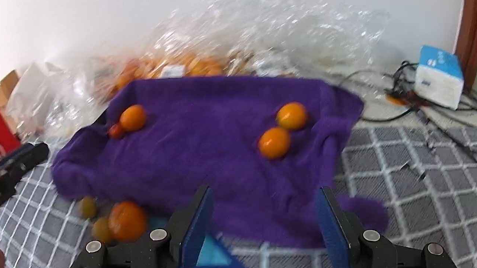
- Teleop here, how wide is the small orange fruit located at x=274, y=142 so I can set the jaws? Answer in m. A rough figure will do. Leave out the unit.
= 0.04
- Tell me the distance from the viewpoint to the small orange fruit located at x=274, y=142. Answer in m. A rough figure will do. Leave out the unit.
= 0.23
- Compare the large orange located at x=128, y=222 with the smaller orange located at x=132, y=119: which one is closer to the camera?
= large orange
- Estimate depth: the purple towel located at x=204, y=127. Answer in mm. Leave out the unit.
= 293
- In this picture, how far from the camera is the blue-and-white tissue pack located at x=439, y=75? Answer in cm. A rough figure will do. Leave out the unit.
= 28
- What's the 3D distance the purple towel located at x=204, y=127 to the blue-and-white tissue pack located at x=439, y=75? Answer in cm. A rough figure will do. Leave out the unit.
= 37
